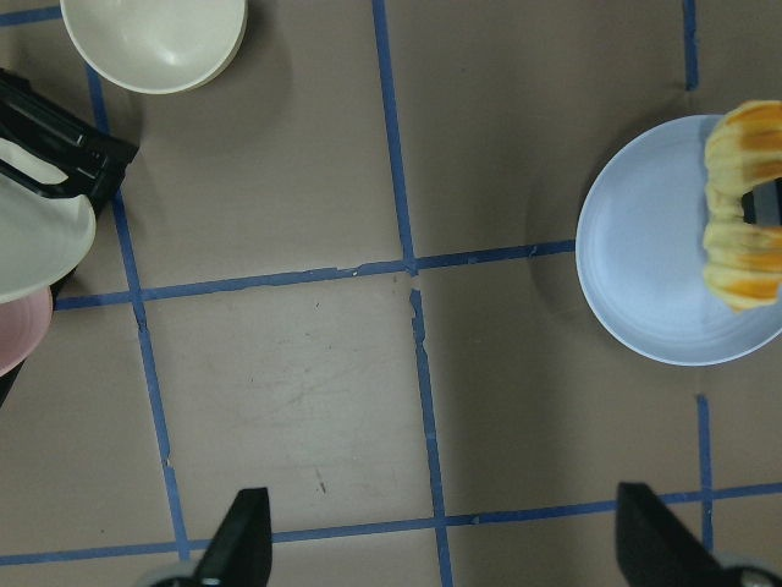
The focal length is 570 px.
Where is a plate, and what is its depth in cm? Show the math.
Position in the image: (644, 214)
Endpoints: (631, 141), (704, 365)
Span in the image = √((704 − 631)² + (365 − 141)²) = 236 px
Actual span ≈ 19.2 cm
Distance = focal length × actual span ÷ span in the image = 570 × 19.2 ÷ 236 = 46.4 cm
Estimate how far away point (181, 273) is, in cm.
49.1
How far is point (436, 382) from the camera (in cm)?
50.0
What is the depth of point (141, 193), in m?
0.48
